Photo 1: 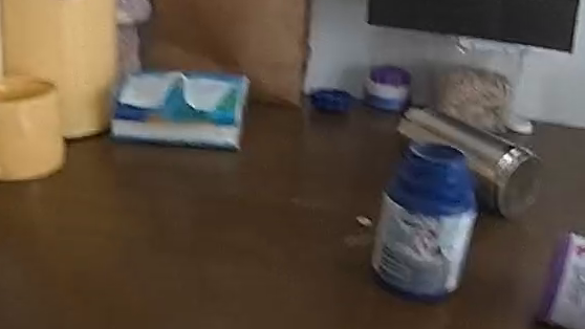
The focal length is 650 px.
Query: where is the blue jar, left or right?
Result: right
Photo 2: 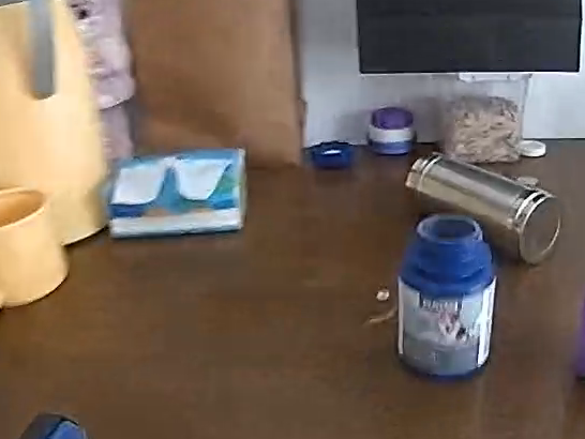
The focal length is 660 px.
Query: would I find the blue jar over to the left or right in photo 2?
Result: right
